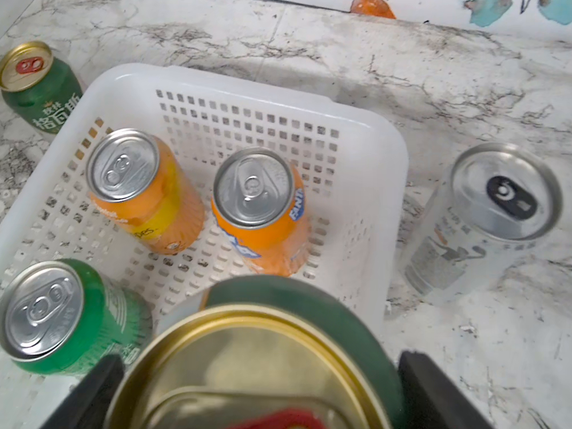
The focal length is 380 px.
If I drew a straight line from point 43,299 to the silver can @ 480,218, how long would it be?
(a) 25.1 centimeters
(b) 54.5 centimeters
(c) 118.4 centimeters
a
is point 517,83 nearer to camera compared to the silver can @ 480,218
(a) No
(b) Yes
a
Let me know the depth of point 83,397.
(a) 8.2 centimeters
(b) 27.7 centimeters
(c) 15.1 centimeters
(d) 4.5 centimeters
a
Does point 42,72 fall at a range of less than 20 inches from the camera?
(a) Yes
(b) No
a
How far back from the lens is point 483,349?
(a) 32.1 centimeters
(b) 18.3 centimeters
a
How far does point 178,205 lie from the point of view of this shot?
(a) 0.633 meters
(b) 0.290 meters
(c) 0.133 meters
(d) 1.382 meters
b
